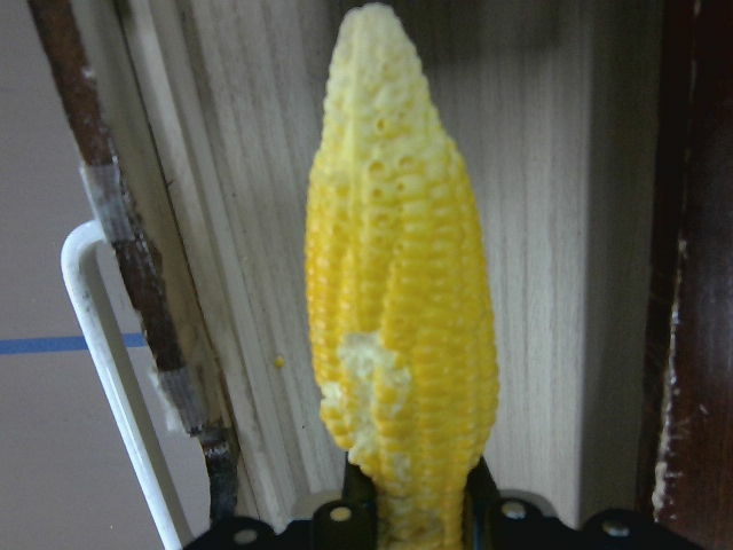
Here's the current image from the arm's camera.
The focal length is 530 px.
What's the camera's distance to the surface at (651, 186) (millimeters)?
182
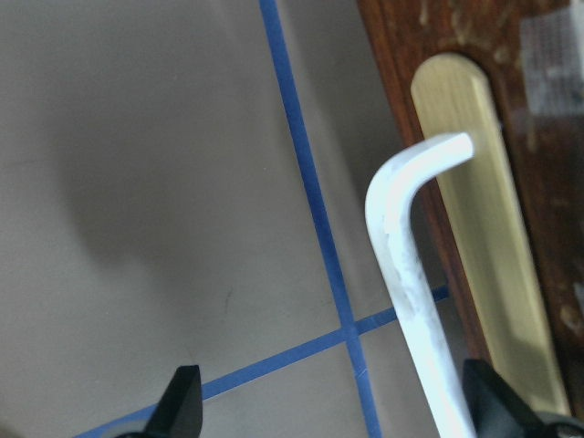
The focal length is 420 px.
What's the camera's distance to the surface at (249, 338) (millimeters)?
264
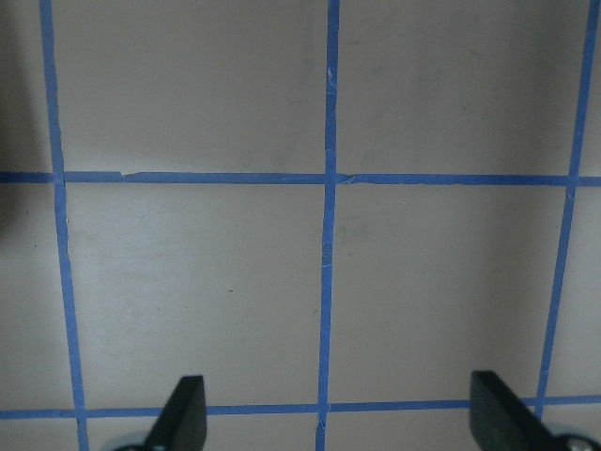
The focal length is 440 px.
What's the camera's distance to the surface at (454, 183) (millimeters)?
429
